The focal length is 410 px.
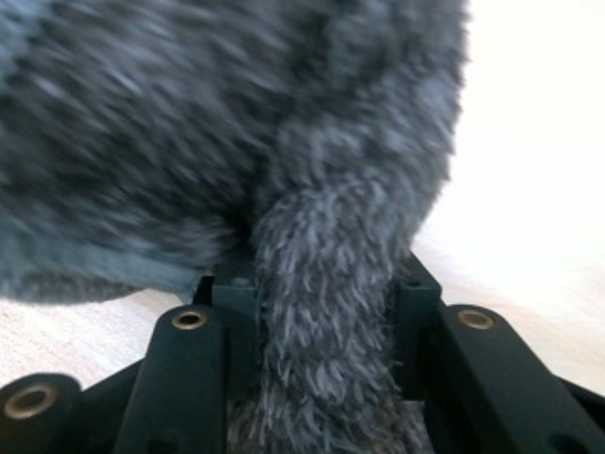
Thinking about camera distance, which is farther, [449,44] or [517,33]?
[517,33]

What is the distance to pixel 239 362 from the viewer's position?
0.078 metres

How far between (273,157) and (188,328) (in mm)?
37

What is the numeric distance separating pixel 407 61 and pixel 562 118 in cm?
9.3

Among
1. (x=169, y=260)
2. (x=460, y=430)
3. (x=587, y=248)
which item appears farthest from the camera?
(x=587, y=248)

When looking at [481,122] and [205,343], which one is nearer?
[205,343]

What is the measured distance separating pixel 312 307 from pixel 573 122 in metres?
0.121

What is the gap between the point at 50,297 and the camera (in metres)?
0.091

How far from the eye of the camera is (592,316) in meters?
0.131

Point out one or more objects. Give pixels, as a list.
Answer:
- grey fur (203, 122)

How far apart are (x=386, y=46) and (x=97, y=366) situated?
0.360 feet

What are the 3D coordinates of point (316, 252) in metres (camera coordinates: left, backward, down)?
(-0.002, -0.077, 0.005)

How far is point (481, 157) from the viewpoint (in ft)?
0.451

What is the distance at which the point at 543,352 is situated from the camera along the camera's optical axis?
12.7 cm

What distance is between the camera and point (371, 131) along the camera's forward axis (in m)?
0.079

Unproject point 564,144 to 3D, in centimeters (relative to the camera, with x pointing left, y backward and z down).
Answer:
(-8.6, -14.2, -2.7)

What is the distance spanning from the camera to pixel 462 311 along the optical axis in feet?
0.254

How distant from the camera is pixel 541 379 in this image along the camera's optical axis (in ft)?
0.196
